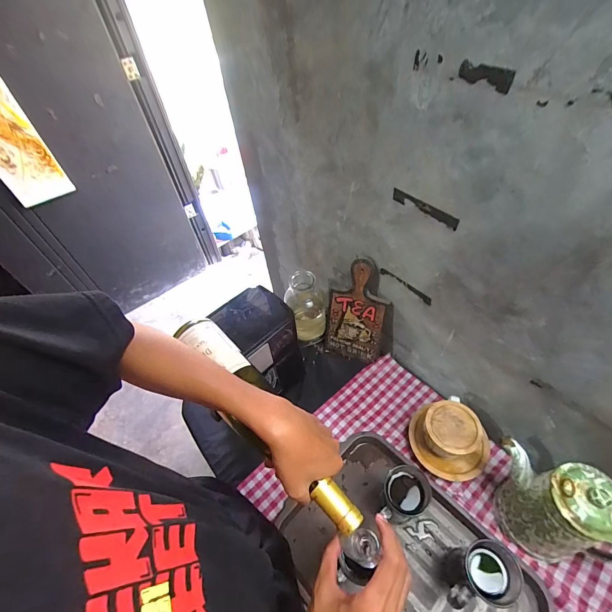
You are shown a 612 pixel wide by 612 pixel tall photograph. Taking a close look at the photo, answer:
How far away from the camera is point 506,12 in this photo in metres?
0.322

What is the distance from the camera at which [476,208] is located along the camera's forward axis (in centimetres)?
45.8

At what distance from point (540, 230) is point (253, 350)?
479 mm

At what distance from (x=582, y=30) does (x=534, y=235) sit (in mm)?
207

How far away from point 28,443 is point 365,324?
652 millimetres

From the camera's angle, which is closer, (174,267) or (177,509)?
(177,509)

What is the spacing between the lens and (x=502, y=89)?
0.357m

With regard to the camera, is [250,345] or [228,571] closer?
[228,571]

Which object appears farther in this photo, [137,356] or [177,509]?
[137,356]

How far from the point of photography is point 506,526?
1.948 feet

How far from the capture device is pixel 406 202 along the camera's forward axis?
54.5cm

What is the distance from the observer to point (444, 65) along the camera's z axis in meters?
0.389

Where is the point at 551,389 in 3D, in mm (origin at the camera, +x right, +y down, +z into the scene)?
(397, 135, 530)

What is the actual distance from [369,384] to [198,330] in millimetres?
504

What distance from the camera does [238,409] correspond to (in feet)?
1.121

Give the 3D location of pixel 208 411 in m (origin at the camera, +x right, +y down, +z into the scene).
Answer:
(-0.236, 0.254, 0.788)

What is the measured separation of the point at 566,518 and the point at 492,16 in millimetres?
631

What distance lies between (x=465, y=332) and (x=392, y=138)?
0.361 m

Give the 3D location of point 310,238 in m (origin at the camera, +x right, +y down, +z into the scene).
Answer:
(0.012, -0.172, 0.835)

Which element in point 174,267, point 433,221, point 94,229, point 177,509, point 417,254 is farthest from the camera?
point 174,267

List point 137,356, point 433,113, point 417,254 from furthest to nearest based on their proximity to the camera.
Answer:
1. point 417,254
2. point 433,113
3. point 137,356

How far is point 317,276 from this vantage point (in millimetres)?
918

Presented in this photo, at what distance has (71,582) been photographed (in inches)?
7.06
